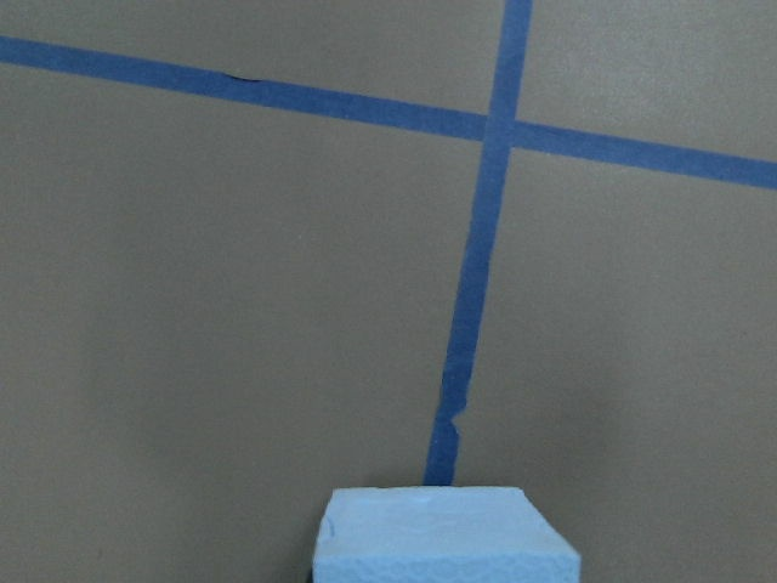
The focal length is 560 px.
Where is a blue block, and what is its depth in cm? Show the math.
Position in the image: (430, 533)
Edge pixels: (318, 535), (559, 535)
Span in pixels = 559 − 318 = 241 px
Actual span ≈ 6.3 cm
Depth = focal length × actual span ÷ span in pixels = 560 × 6.3 ÷ 241 = 14.6 cm
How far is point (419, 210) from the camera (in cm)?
20.7
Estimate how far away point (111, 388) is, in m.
0.203
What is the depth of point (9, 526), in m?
0.200
